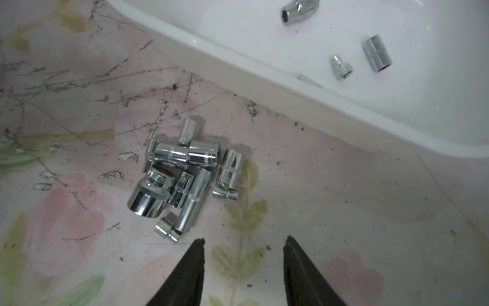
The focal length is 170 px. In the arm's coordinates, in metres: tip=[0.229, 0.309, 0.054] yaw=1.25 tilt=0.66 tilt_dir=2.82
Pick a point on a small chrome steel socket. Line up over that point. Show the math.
Small chrome steel socket: pixel (150, 195)
Where the gripper would land: (242, 229)
Offset right in the image ≈ -0.064 m
Offset up in the image ≈ 0.025 m
Image right, in the arm's axes = (cos(yaw), sin(yaw)) = (cos(1.25), sin(1.25)) = (0.315, 0.949)
Image up, in the arm's axes = (-sin(yaw), cos(yaw)) = (-0.949, 0.315)
Move = offset right × image right + offset up × image up = -0.064 × (0.315, 0.949) + 0.025 × (-0.949, 0.315) = (-0.044, -0.053) m
Goal = tip + move = (0.229, 0.309) + (-0.044, -0.053) = (0.185, 0.256) m
Distance to move = √((-0.044)² + (-0.053)²) = 0.069 m
Lined up before the move (within 0.02 m)? 0.069 ≥ 0.02, so no
